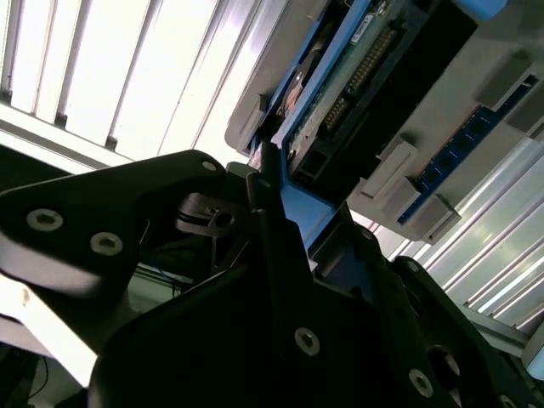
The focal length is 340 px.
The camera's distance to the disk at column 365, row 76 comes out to 9.8 cm.
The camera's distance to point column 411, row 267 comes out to 11.5 cm.
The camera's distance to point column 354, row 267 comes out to 10.4 cm.
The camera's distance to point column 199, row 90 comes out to 24.9 cm.
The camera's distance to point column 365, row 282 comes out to 9.4 cm.
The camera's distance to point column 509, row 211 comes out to 30.6 cm.
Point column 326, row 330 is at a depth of 6.8 cm.
